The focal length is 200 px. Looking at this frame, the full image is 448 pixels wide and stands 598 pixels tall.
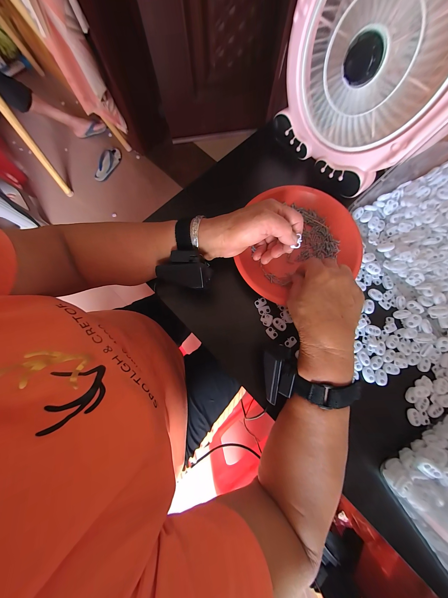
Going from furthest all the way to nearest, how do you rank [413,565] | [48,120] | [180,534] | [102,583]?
[48,120] → [413,565] → [180,534] → [102,583]

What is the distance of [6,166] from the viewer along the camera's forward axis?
1.162 metres

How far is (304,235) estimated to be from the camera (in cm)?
33.2

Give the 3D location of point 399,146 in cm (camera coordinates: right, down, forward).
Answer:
(22.3, -19.4, 25.3)

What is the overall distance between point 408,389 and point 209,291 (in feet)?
1.103

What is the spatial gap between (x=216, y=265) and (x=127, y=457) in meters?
0.281

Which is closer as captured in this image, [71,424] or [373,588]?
[71,424]

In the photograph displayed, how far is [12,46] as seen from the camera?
126.8 cm

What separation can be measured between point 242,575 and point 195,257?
0.283m

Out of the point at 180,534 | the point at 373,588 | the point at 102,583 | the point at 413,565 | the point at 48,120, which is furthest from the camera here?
the point at 48,120

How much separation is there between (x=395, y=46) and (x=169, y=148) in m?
1.382

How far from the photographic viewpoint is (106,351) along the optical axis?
237 mm

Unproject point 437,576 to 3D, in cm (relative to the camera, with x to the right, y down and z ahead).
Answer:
(25.7, 33.4, 24.0)

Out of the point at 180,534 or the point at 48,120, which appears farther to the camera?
the point at 48,120

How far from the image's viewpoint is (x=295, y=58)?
286mm

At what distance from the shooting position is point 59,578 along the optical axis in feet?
0.370

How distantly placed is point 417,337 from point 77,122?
1.826 meters

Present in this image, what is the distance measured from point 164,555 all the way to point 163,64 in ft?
5.443

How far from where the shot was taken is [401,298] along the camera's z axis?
31.0 cm

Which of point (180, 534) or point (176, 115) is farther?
point (176, 115)

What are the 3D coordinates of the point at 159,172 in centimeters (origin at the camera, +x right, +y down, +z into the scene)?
(-43.6, -86.2, 135.4)

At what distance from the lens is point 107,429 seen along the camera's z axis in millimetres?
183

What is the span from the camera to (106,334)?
0.254 m
